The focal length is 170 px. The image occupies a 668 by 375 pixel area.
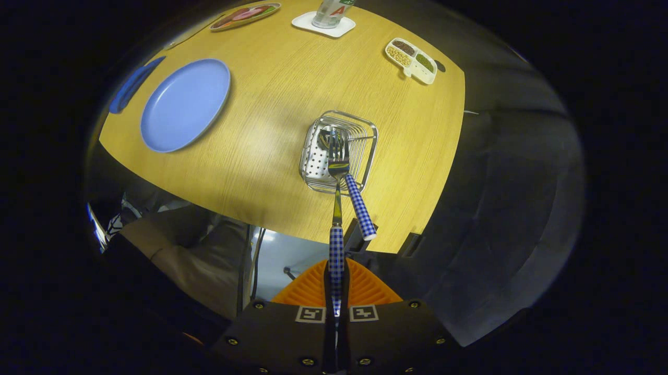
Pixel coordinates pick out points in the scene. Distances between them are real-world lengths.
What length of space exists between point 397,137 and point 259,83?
29.3 centimetres

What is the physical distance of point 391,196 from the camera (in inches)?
13.34

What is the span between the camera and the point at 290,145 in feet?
0.852

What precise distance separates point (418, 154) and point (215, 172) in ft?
1.341

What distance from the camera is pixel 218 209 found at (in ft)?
0.789

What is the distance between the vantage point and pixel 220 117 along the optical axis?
204 millimetres

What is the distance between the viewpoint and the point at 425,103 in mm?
310

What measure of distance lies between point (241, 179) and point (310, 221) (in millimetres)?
149

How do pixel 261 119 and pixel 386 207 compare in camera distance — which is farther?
pixel 386 207

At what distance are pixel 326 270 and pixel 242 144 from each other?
0.807 feet

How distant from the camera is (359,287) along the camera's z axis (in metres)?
0.091

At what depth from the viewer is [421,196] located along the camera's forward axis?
1.203 ft

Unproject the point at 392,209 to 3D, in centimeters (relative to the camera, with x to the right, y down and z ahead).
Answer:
(11.6, 4.8, 34.7)

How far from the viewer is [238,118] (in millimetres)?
218

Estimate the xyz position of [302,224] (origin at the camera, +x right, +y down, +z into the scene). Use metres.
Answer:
(-0.064, 0.071, 0.292)

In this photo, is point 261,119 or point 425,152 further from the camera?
point 425,152

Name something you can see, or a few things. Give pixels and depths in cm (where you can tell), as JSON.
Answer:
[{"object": "white coaster", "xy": [308, 24]}, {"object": "picture plate", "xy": [245, 15]}, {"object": "fork", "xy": [359, 208]}, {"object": "glass", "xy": [330, 13]}, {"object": "wire holder", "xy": [365, 129]}, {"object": "wooden worktop", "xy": [271, 104], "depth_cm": 23.1}]
